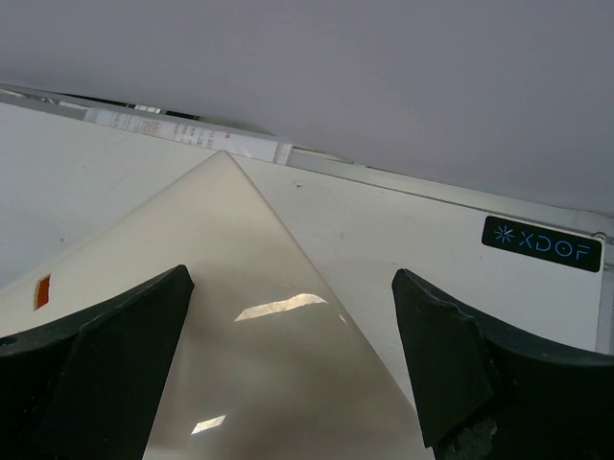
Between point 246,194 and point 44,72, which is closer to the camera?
point 246,194

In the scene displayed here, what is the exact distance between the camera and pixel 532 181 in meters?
0.392

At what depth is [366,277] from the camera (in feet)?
1.297

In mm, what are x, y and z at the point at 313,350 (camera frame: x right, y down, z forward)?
(2, 44, 144)

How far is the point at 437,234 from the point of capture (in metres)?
0.401

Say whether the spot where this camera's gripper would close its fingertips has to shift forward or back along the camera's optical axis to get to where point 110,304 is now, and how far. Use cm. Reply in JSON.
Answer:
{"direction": "back", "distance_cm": 4.7}

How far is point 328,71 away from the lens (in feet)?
1.149

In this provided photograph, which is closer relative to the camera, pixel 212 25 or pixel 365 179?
pixel 212 25

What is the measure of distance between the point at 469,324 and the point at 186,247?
120 millimetres

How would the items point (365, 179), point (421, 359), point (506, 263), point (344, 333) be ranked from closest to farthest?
1. point (421, 359)
2. point (344, 333)
3. point (506, 263)
4. point (365, 179)

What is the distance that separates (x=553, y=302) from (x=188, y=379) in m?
0.357

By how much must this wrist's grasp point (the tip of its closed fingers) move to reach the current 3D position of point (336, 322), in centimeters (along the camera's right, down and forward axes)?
(1.7, 1.7, -0.4)

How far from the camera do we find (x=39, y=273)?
0.590 ft

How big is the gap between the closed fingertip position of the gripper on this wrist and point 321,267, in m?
0.258

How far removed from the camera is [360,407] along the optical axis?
0.146 m

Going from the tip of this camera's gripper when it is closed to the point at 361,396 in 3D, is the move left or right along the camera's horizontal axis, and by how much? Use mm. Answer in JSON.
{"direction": "right", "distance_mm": 27}

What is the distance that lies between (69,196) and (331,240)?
35.1cm

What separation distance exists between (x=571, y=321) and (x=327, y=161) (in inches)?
12.06

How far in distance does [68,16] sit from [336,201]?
353 mm

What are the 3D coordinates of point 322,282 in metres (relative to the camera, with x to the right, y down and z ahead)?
(0.006, 0.018, 0.148)

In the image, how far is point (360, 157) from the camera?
466 mm

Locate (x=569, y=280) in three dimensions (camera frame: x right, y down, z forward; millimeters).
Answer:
(258, 44, 365)

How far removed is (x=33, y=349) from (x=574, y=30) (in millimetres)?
319

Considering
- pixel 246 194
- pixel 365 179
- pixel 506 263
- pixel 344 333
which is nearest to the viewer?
pixel 344 333

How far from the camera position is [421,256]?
0.395 m

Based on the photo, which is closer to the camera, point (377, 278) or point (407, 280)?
point (407, 280)

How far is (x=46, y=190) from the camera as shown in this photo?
49.8 centimetres
